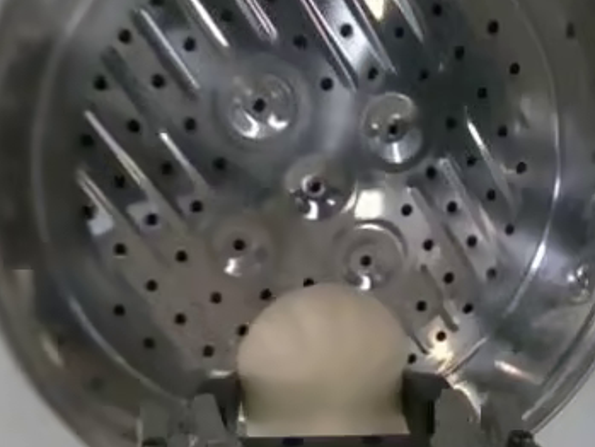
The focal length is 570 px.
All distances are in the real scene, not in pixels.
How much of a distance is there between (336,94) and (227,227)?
89 millimetres

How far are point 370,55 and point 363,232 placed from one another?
0.09m

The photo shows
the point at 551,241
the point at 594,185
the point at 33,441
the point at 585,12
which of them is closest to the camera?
the point at 585,12

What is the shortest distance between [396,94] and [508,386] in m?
0.17

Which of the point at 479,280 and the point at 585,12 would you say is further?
the point at 479,280

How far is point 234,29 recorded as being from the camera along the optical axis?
0.28 meters

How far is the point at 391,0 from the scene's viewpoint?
291 millimetres

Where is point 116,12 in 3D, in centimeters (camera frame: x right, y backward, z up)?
(-8.3, -26.8, 9.6)

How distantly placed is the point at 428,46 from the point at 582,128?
91mm

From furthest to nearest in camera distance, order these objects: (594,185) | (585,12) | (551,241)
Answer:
(551,241), (594,185), (585,12)

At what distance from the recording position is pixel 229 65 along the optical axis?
284 mm

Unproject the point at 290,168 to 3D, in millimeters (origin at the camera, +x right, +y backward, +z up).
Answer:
(-3, -300, 29)

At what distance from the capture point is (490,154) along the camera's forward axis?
319mm

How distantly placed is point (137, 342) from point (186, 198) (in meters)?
0.08

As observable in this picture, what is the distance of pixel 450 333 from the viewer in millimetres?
337

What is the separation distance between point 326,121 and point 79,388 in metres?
0.17

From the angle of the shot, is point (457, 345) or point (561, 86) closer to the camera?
point (561, 86)

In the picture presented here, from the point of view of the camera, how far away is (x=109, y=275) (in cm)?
29.6

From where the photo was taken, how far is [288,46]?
28.7 centimetres

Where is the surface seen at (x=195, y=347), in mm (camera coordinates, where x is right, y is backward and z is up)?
(-57, -311, -69)

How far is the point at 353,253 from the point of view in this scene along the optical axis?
317 mm

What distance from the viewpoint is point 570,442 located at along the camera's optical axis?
0.53 metres

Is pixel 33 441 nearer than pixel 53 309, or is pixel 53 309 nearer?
pixel 53 309
